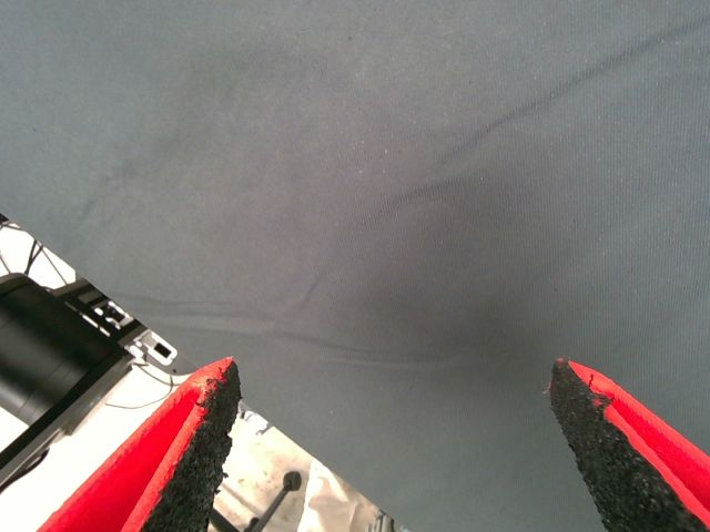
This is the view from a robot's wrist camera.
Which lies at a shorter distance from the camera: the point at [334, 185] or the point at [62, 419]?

The point at [334, 185].

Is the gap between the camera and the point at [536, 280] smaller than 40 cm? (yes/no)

Yes.

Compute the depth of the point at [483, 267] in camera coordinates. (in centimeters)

About 20.7 cm.

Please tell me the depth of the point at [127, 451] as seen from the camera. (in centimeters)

About 6.8 cm.

